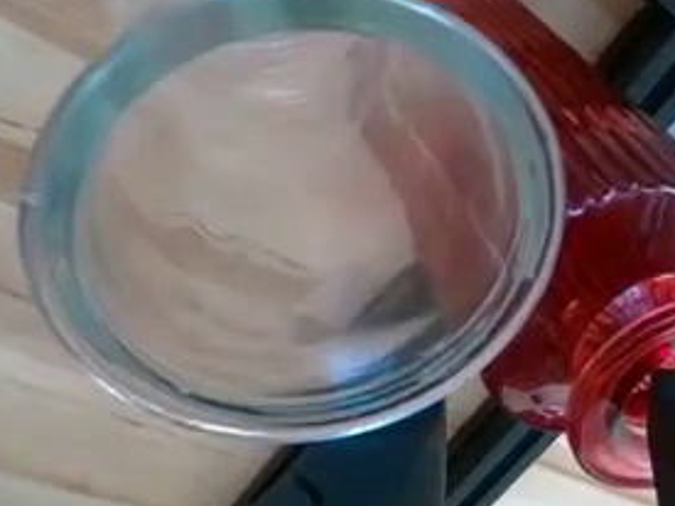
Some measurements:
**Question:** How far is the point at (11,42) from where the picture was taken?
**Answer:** 20.0 cm.

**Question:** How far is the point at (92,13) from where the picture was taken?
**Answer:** 19.8 cm.

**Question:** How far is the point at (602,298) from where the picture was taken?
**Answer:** 11.4 cm.

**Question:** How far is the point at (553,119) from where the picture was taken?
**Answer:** 13.4 cm.

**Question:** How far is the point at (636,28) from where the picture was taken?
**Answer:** 21.2 cm.

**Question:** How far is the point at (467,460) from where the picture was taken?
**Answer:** 28.0 cm.

